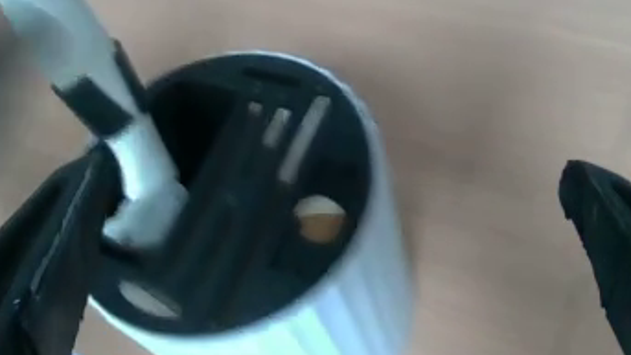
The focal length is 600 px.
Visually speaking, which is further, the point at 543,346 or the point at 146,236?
the point at 543,346

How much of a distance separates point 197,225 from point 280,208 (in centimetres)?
3.9

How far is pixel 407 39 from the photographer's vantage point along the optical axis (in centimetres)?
57.2

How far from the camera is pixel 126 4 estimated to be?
680 millimetres

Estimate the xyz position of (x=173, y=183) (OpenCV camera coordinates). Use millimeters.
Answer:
(-69, 3, 290)

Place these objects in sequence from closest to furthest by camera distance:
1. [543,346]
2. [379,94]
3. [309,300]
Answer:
[309,300]
[543,346]
[379,94]

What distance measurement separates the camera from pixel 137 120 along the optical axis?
25.8 centimetres

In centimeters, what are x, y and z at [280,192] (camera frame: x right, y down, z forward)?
(-1.7, 0.7, 27.7)

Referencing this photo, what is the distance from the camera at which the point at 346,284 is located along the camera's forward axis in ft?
0.851

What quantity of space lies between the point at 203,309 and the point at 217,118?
10.3 cm

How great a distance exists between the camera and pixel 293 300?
247 millimetres

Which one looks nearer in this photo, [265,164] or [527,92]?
[265,164]

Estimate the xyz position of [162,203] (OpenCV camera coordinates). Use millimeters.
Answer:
(-73, 12, 281)

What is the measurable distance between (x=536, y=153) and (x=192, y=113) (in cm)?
29.8

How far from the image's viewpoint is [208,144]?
30.6cm

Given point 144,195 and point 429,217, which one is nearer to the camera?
point 144,195

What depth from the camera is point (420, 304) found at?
441mm

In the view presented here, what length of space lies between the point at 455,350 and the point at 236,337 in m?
0.225

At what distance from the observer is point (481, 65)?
540mm

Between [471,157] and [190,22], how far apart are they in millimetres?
336

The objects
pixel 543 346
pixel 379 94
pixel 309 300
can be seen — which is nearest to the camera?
pixel 309 300

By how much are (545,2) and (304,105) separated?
1.194 feet

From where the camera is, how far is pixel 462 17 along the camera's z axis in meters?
0.573
